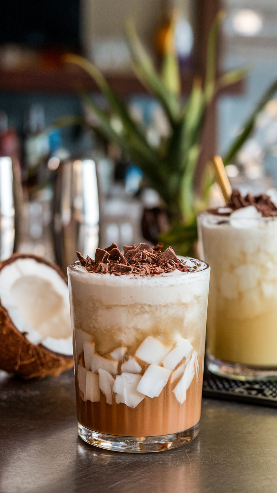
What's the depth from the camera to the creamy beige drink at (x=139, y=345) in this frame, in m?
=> 0.458 m.
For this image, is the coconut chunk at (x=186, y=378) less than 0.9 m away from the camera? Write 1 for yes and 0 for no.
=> 1
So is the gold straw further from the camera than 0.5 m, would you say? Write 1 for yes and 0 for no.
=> 1
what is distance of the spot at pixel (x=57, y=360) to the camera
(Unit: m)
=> 0.550 m.
